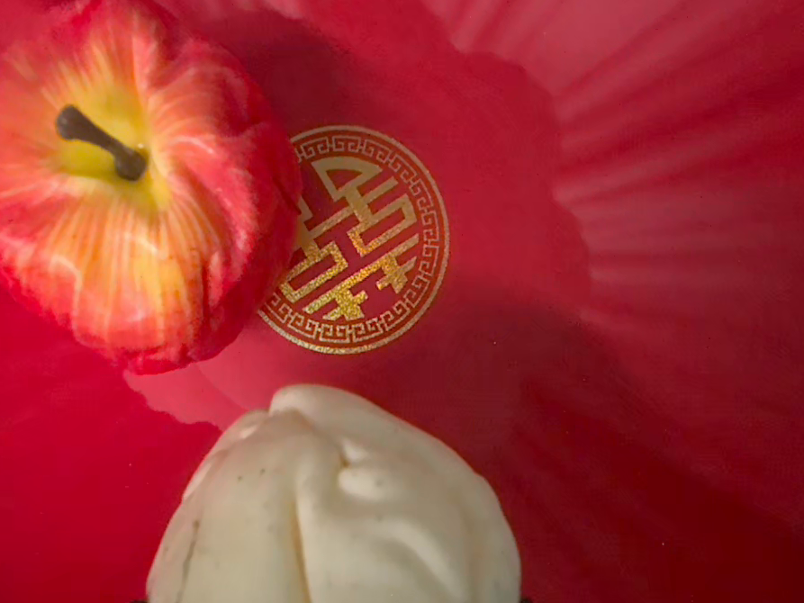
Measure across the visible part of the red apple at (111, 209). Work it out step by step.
Real span ≈ 5.5 cm
Opposite edges: (39, 308), (226, 52)
Span in pixels = √((226 - 39)² + (308 - 52)²) = 317 px
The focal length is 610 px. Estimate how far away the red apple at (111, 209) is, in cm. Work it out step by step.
Distance = focal length · real span / span in pixels = 610 · 5.5 / 317 = 10.6 cm
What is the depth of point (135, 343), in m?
0.109
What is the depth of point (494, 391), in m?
0.163
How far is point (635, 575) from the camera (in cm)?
13.7
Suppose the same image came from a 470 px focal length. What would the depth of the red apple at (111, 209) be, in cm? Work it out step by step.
Distance = focal length · real span / span in pixels = 470 · 5.5 / 317 = 8.2 cm
